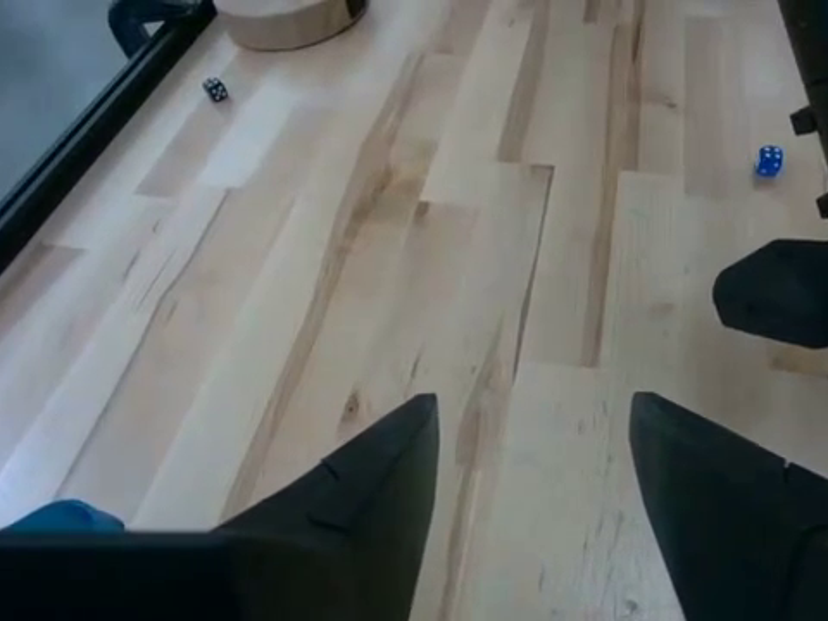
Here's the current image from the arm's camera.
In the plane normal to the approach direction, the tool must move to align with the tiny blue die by 17.2 cm right and 2.4 cm up.
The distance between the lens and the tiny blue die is 36.2 cm.
